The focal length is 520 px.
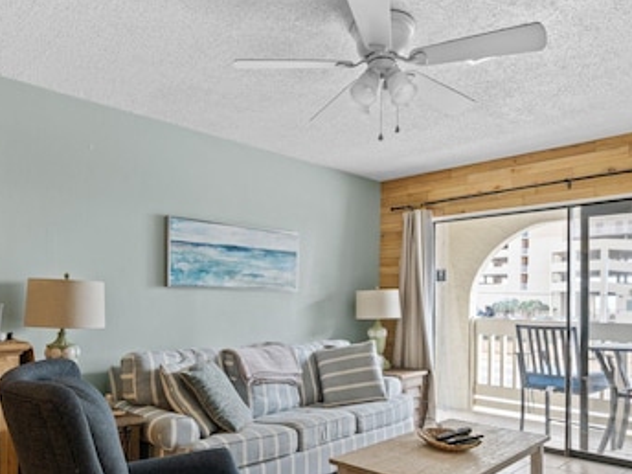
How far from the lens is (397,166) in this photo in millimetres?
5063

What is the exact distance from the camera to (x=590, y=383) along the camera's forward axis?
424cm

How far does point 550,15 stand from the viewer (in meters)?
2.51

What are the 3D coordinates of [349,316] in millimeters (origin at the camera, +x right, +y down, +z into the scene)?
(326, 822, 5257)

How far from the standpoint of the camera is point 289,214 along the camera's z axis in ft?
15.3

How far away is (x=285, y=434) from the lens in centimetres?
310

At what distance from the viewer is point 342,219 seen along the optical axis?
5219 millimetres

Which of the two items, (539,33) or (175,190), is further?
(175,190)

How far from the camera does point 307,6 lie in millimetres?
2329

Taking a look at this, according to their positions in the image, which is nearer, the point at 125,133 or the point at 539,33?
the point at 539,33

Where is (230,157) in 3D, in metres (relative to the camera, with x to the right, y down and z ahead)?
(-0.69, -0.62, 4.23)

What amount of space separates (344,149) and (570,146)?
5.87 ft

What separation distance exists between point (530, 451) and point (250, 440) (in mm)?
1516

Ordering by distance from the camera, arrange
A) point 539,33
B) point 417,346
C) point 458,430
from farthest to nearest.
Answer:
1. point 417,346
2. point 458,430
3. point 539,33

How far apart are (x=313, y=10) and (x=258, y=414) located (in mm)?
2454

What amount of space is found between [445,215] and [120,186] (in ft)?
9.96

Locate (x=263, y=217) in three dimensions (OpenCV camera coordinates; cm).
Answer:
(-46, -14, 444)

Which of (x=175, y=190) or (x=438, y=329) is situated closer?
(x=175, y=190)

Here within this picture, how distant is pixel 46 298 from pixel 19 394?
5.13ft

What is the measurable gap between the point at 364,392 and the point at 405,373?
0.86 metres

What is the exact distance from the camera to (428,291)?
5133mm

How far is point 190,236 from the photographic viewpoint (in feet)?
12.7

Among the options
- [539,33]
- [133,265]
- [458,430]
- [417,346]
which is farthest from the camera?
[417,346]
